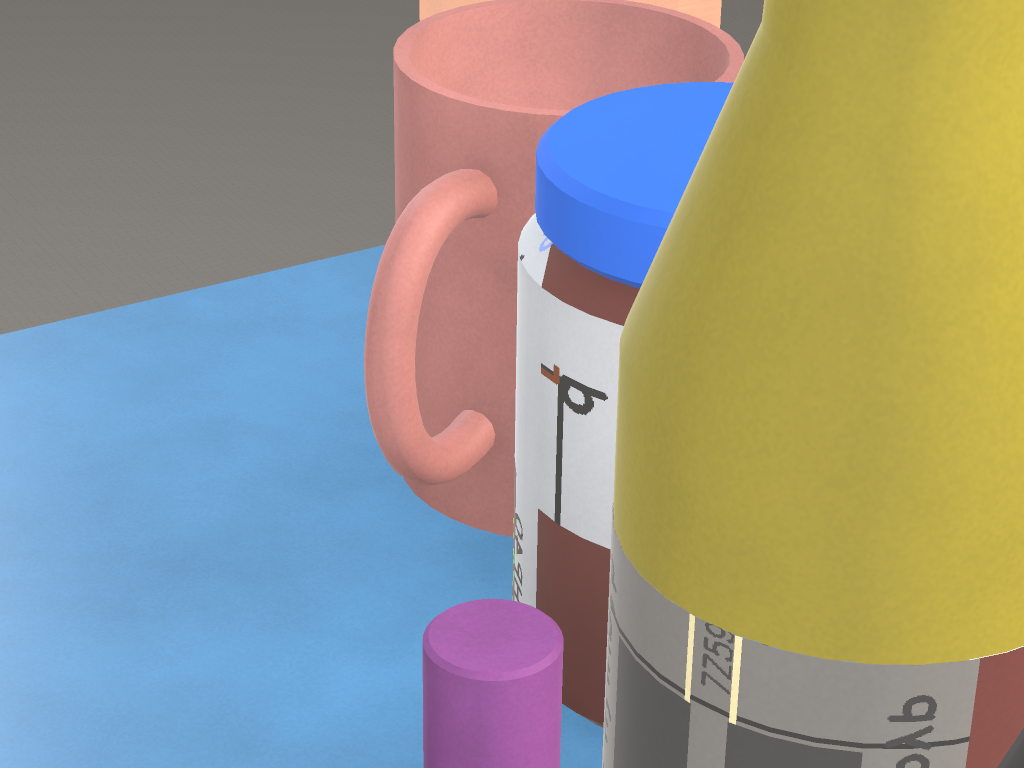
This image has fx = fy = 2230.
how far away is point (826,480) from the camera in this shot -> 9.3 inches
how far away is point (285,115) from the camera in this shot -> 123.5 inches
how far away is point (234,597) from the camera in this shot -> 18.1 inches
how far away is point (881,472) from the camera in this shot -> 9.2 inches
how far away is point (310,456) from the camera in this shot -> 20.2 inches
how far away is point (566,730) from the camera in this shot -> 16.6 inches
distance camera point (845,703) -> 9.7 inches
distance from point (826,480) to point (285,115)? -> 116.1 inches
